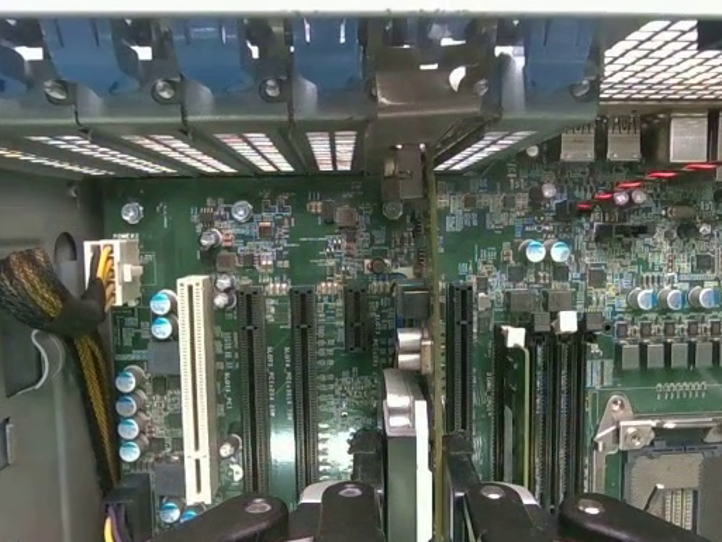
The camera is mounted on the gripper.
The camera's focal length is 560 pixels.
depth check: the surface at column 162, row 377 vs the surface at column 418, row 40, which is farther surface at column 162, row 377
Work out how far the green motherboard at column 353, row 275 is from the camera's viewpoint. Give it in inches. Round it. 9
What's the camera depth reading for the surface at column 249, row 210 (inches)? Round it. 9
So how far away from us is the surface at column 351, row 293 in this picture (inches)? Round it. 9
